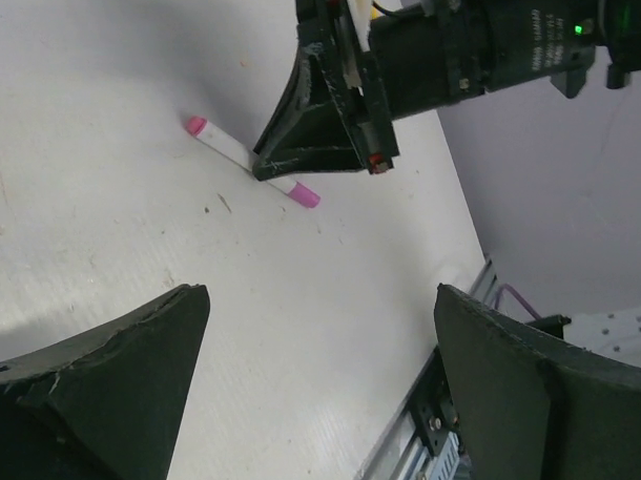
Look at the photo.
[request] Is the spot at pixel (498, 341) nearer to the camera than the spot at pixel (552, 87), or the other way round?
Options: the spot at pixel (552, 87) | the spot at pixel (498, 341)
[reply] the spot at pixel (498, 341)
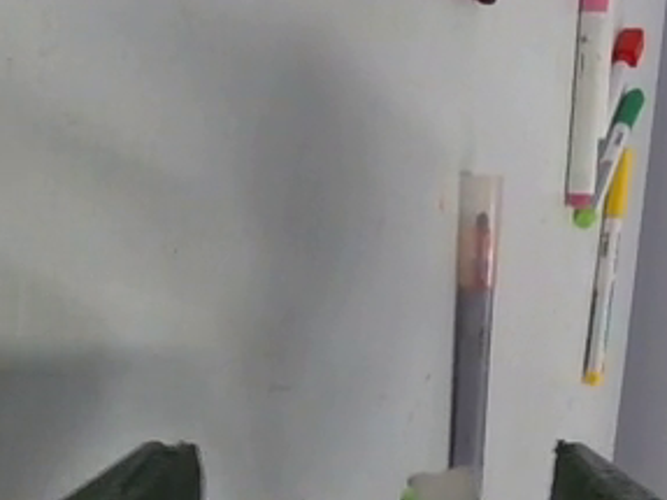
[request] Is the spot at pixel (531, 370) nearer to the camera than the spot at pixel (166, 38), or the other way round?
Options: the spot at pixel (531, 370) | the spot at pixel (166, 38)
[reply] the spot at pixel (166, 38)
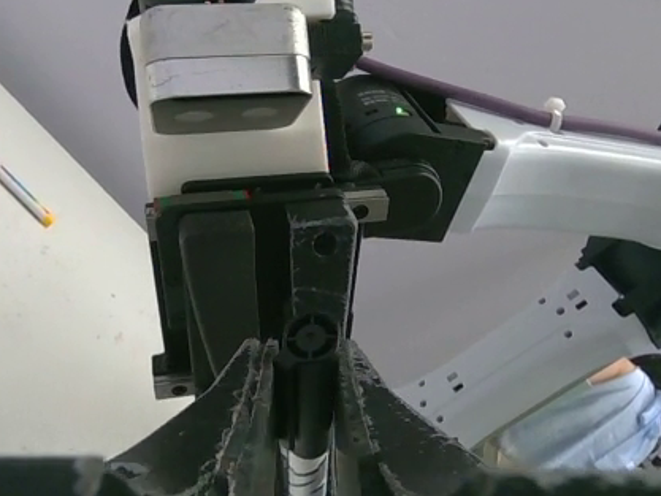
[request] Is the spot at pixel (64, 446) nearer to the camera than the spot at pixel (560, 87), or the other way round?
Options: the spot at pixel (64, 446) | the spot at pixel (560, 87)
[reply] the spot at pixel (64, 446)
